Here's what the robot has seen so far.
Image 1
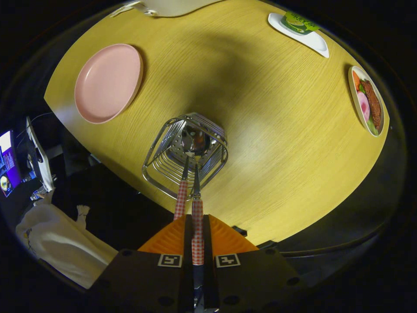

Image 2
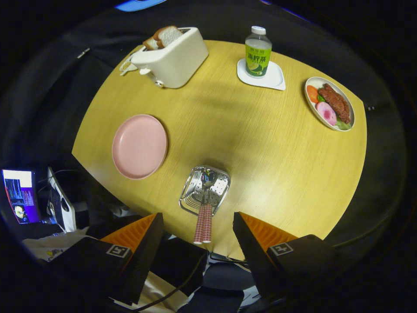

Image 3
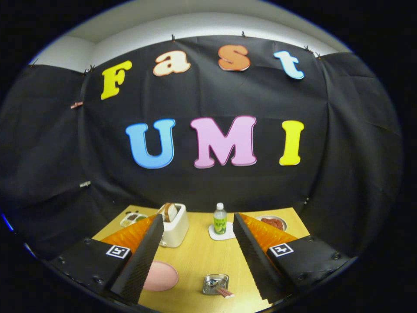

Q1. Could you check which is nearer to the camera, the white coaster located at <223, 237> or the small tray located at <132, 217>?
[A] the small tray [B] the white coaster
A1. B

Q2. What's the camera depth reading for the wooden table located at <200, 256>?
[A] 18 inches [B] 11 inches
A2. A

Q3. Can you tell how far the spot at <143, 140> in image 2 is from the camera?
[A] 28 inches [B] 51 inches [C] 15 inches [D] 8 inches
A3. C

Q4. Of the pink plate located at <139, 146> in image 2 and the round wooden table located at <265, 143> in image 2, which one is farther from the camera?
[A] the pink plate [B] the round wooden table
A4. A

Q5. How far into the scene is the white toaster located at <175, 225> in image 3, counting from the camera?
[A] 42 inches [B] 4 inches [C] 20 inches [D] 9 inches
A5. C

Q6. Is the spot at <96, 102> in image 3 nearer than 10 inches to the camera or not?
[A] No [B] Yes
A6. A

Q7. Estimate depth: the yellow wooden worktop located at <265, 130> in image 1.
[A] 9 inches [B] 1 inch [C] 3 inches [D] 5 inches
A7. A

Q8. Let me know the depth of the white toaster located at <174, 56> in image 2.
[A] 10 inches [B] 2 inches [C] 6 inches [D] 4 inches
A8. A

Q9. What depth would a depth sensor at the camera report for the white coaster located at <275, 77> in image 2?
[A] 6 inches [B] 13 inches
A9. B

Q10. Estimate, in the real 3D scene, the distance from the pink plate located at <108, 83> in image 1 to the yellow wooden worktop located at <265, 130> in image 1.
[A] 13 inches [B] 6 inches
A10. A

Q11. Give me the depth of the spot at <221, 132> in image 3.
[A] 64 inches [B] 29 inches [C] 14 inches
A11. B

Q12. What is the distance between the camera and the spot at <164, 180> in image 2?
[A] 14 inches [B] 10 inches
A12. A

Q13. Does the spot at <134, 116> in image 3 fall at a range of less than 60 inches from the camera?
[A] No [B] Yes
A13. B

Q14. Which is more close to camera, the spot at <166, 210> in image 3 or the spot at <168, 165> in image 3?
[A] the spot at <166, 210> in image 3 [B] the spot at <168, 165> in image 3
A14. A

